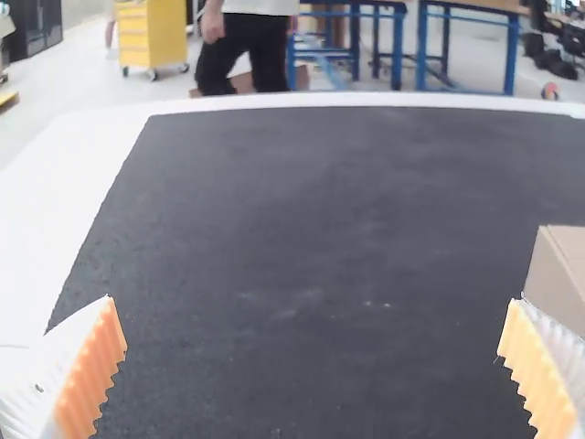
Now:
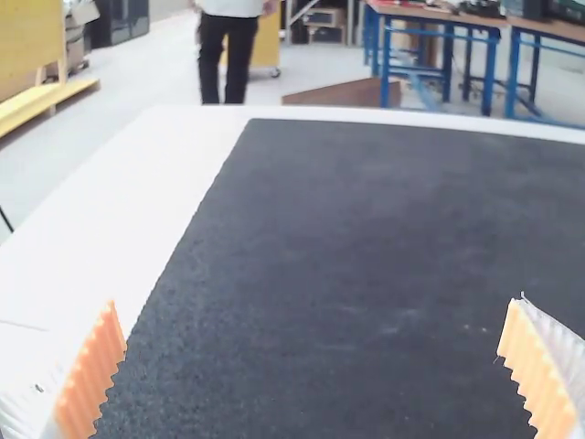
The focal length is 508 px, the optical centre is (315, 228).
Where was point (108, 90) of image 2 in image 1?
[27, 102]
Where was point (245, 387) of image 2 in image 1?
[149, 382]
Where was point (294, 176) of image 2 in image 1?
[192, 168]
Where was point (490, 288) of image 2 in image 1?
[392, 262]
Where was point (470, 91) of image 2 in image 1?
[380, 68]
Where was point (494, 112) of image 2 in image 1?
[404, 87]
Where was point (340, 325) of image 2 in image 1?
[238, 312]
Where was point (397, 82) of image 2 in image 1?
[303, 66]
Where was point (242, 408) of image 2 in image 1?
[148, 403]
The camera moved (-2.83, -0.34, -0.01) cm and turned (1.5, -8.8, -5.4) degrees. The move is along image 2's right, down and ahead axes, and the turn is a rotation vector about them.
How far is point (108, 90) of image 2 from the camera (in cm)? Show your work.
In image 1: (27, 102)
Lens distortion: too large to triangulate
Depth: about 458.2 cm
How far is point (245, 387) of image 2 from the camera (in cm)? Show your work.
In image 1: (149, 382)
Lens distortion: too large to triangulate
Depth: about 35.4 cm
